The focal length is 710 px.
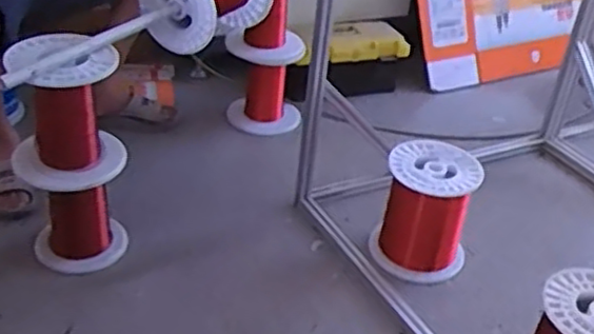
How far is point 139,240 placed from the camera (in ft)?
5.069

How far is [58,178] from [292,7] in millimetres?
843

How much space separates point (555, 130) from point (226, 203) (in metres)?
0.964

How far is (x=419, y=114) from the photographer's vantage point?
2.234 metres

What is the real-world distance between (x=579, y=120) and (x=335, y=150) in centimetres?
71.2

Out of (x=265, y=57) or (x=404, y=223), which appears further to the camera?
(x=265, y=57)

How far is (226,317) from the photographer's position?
4.448ft

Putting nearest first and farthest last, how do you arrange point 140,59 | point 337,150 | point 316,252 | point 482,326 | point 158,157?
point 482,326 → point 316,252 → point 158,157 → point 337,150 → point 140,59

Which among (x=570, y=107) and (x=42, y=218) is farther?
(x=570, y=107)

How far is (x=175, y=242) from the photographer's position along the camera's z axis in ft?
5.050

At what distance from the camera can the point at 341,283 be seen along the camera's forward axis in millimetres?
1494

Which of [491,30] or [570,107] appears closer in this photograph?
[570,107]

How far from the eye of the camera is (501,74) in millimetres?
2350

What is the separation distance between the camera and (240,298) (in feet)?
4.590

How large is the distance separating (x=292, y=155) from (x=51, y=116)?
2.132ft

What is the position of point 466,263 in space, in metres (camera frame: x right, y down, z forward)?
(0.370, 0.212, 1.562)

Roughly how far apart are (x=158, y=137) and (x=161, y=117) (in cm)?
8.8

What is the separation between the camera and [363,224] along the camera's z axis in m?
1.678

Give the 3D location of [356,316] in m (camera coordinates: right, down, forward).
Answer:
(0.118, 0.296, 1.411)

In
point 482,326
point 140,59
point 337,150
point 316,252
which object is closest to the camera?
point 482,326

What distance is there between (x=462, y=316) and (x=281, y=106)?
32.90 inches

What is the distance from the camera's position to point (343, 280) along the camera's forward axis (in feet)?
4.932

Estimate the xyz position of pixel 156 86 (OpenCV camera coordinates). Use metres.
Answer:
(-0.426, -0.243, 2.143)
